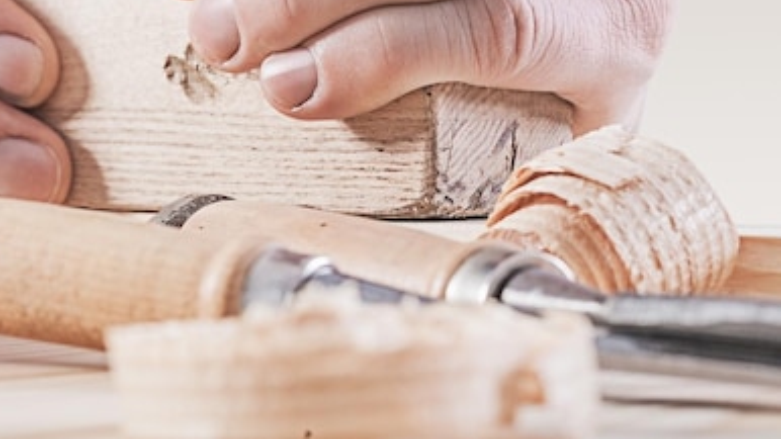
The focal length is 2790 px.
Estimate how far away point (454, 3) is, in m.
0.753
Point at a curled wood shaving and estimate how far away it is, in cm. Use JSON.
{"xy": [620, 215], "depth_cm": 64.2}
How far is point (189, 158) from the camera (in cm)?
79.7
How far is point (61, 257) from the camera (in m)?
0.575
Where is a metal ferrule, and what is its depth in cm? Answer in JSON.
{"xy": [496, 272], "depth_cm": 56.4}
